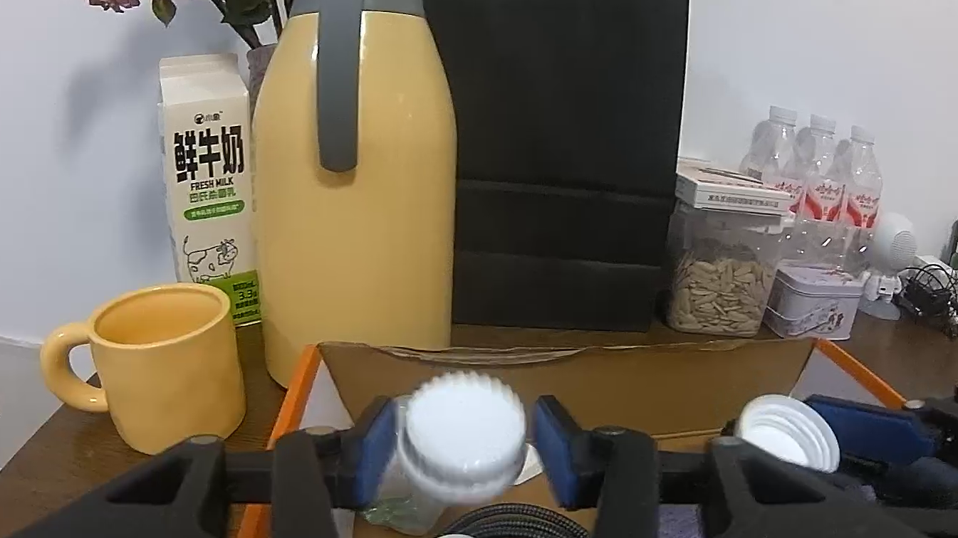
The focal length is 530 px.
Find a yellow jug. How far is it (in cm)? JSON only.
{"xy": [355, 228], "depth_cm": 30.1}
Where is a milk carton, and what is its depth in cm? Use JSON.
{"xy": [209, 185], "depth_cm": 38.4}
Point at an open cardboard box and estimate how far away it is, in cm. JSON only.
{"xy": [562, 363], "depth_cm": 28.9}
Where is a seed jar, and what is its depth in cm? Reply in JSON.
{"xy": [719, 270], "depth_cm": 44.2}
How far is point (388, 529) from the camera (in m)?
0.237
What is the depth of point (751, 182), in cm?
41.2
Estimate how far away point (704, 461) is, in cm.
9.2
